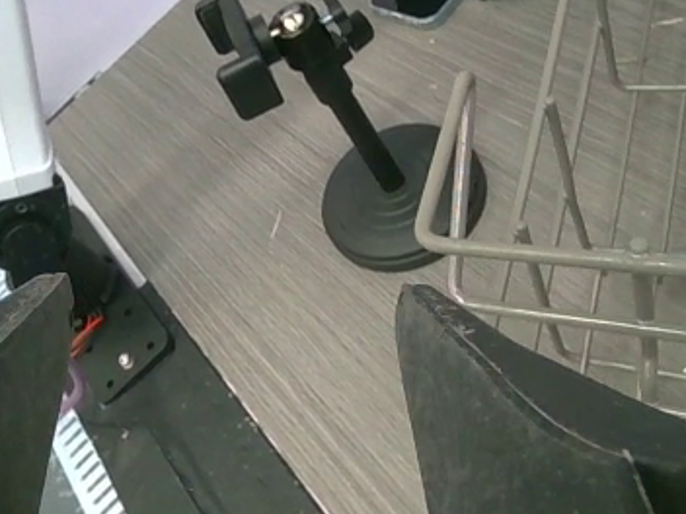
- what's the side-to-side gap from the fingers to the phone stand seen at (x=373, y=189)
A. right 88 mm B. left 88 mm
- A
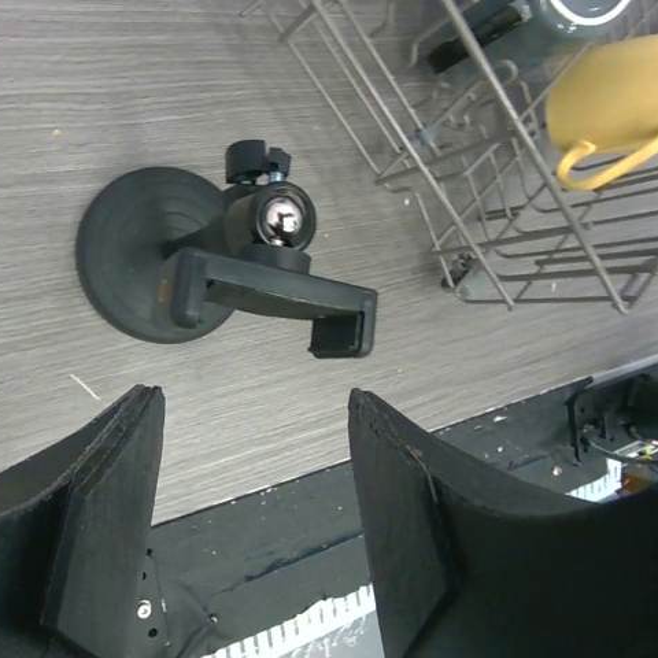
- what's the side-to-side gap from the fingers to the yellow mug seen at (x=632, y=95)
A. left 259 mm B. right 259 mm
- B
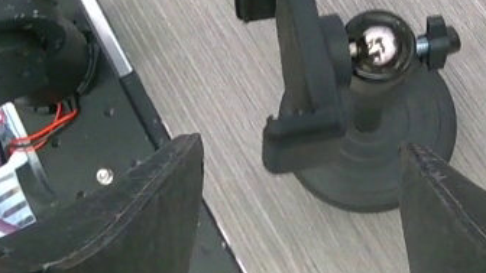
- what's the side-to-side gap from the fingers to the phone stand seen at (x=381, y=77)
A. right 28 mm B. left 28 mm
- A
